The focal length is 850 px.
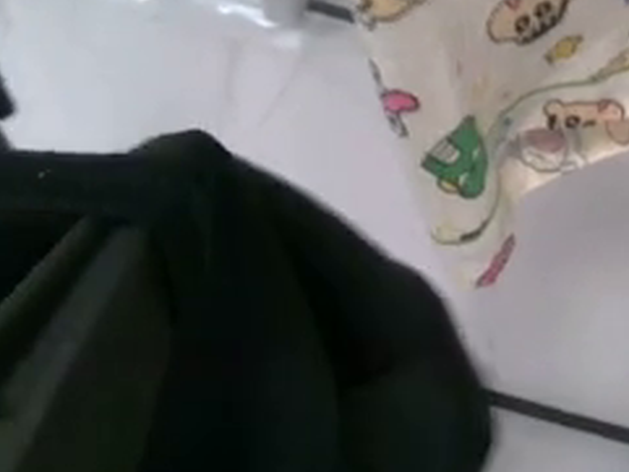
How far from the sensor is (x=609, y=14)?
428mm

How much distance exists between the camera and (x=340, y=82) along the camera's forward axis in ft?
4.761

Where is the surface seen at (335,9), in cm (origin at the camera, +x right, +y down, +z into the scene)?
(4.2, -40.6, 151.3)

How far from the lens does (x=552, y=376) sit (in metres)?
1.109

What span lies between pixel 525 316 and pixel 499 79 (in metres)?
0.777

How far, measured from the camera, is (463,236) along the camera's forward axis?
455mm

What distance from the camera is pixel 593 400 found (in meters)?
1.082

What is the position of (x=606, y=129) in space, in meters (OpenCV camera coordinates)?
(0.186, -0.068, 0.515)

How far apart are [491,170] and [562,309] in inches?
30.36

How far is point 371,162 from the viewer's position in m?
1.347

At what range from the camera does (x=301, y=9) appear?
4.934 feet

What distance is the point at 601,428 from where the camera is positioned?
1.052 metres

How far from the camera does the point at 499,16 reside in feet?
1.313

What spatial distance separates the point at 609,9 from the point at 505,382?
2.494ft

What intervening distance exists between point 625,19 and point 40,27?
135.3cm

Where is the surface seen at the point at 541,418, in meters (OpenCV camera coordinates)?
(0.294, 0.236, 1.074)
